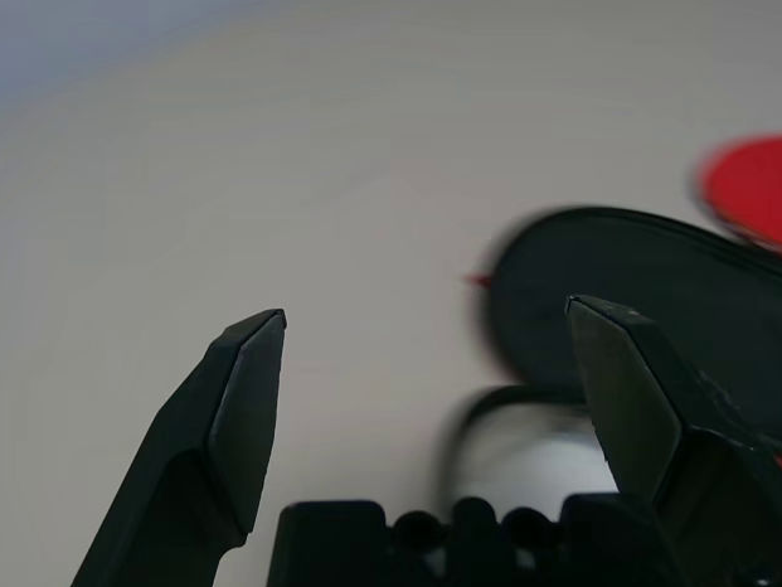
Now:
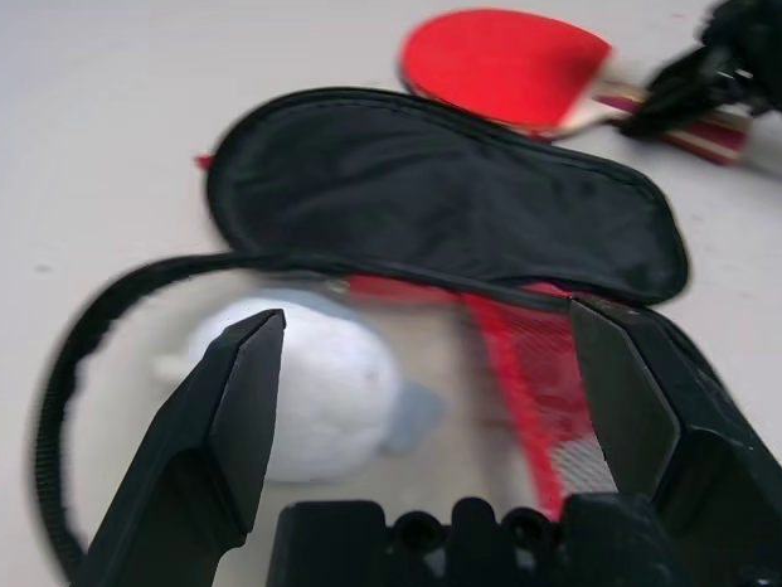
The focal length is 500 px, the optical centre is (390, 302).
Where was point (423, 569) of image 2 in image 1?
on the gripper
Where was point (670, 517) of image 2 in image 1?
on the gripper
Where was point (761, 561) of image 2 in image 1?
on the gripper
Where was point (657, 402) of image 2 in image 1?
on the gripper
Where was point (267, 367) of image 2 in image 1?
on the gripper
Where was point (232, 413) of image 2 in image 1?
on the gripper
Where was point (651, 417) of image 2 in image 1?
on the gripper
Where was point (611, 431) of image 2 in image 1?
on the gripper
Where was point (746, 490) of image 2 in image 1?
on the gripper
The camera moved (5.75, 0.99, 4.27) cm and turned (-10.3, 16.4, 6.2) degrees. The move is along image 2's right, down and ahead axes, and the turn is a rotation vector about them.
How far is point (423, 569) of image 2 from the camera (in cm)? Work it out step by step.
In image 1: it moves with the camera, so can't triangulate
Depth by eye ≈ 5.7 cm
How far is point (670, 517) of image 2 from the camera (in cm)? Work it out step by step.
In image 1: it moves with the camera, so can't triangulate
Depth by eye ≈ 8.0 cm
